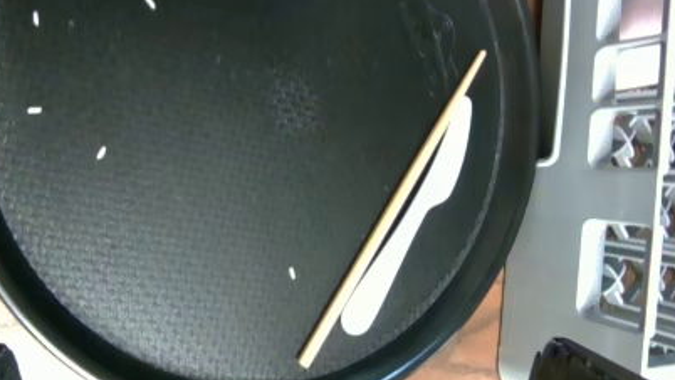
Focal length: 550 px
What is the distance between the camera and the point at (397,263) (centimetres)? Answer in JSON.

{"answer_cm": 35.3}

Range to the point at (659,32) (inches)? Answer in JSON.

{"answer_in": 13.4}

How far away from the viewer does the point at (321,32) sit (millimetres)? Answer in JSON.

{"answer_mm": 323}

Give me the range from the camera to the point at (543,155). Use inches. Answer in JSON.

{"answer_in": 15.5}

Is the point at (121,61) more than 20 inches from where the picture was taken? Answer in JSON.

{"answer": false}

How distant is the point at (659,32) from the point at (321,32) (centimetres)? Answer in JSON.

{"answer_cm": 20.0}

